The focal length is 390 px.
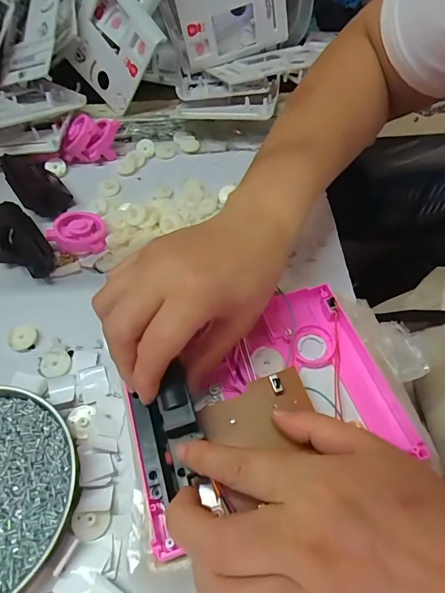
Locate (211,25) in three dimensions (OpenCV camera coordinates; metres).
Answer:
(-0.014, -0.351, 0.501)

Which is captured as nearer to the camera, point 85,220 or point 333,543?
point 333,543

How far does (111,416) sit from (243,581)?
0.535 ft

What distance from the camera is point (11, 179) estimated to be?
411mm

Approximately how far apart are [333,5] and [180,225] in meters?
0.552

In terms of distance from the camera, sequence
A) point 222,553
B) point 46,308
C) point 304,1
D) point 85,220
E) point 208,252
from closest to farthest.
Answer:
point 222,553
point 208,252
point 46,308
point 85,220
point 304,1

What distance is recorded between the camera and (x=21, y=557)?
0.760 feet

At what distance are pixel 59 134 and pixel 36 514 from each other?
1.320 feet

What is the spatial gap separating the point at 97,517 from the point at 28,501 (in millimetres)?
46

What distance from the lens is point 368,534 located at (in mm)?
163

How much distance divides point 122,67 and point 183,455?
448 mm

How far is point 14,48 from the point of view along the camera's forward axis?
1.580ft

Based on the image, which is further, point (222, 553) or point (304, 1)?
point (304, 1)

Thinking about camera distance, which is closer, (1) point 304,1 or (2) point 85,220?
(2) point 85,220

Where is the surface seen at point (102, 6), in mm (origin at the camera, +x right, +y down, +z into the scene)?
(-142, -345, 462)

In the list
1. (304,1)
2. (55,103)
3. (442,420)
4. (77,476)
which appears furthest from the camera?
(304,1)

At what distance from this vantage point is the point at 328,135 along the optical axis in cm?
28.2

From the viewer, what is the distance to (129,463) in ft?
0.895

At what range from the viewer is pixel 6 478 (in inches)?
9.98

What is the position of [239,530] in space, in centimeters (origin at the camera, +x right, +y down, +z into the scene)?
(0.7, 9.8, 16.3)

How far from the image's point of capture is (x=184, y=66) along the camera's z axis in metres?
0.540

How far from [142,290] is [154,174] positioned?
0.899 feet

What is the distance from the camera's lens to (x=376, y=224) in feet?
3.264
